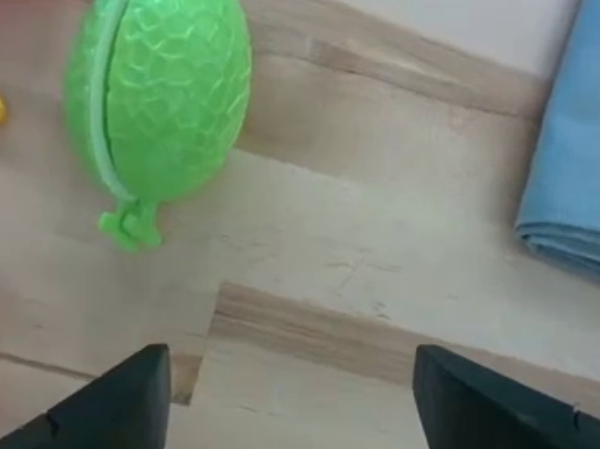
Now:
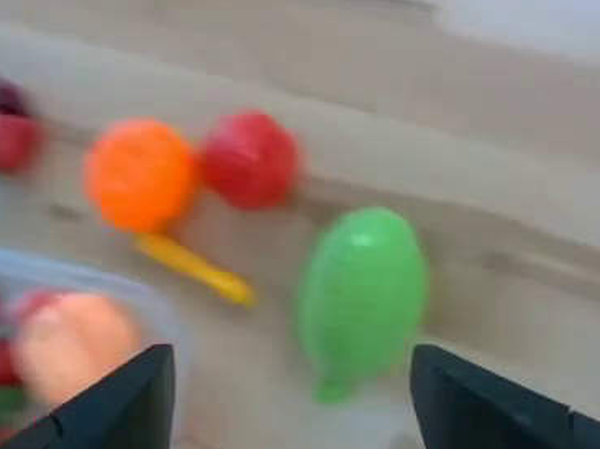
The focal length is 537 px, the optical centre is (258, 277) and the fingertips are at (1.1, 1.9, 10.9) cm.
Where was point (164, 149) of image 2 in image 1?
out of view
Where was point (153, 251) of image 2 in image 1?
out of view
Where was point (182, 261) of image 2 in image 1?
out of view
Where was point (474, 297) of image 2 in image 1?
[301, 98]
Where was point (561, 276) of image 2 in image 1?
[396, 72]
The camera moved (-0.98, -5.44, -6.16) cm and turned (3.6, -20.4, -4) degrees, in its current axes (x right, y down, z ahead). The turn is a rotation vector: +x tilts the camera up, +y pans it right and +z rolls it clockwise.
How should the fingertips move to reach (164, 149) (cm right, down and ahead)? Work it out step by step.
In image 1: out of view, so can't triangulate
Estimated depth ≈ 23.5 cm
Right of the camera = (x − centre x) × depth / focal length = (164 − 258) × 23.5 / 537 = -4.1 cm
Down from the camera = (y − centre y) × depth / focal length = (149 − 277) × 23.5 / 537 = -5.6 cm
Offset = (right, down, depth) − fingertips = (-4.1, -5.6, 23.5) − (1.1, 1.9, 10.9) = (-5.2, -7.5, 12.6) cm
Between the fingers? no
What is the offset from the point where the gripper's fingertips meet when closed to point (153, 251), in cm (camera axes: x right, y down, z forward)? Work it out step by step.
In image 1: out of view, so can't triangulate
Estimated depth ≈ 26.2 cm
Right of the camera = (x − centre x) × depth / focal length = (153 − 258) × 26.2 / 537 = -5.1 cm
Down from the camera = (y − centre y) × depth / focal length = (251 − 277) × 26.2 / 537 = -1.3 cm
Offset = (right, down, depth) − fingertips = (-5.1, -1.3, 26.2) − (1.1, 1.9, 10.9) = (-6.2, -3.2, 15.3) cm
Between the fingers? no
